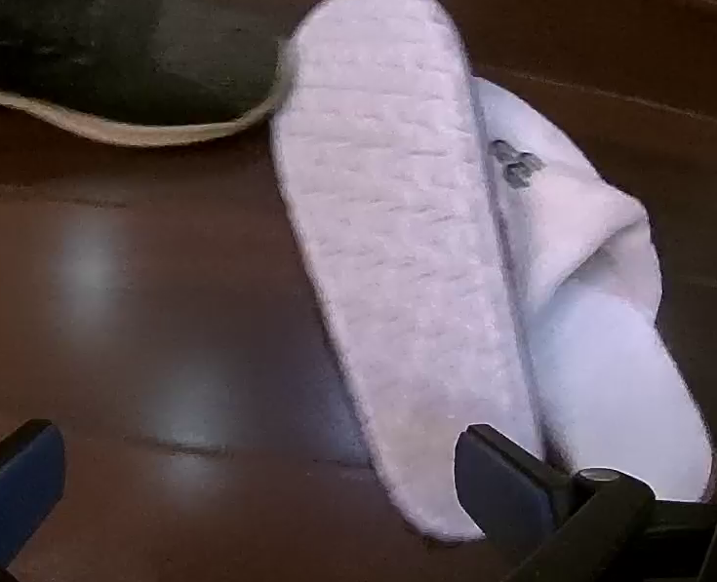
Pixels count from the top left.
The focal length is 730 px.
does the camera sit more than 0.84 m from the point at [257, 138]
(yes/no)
no
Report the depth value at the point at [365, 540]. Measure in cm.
about 30.7 cm
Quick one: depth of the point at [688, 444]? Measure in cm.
about 31.3 cm
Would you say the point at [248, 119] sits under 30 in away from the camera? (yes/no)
yes
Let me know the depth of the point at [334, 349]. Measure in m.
about 0.331 m
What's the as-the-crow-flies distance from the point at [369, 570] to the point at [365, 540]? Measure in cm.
about 1.4 cm
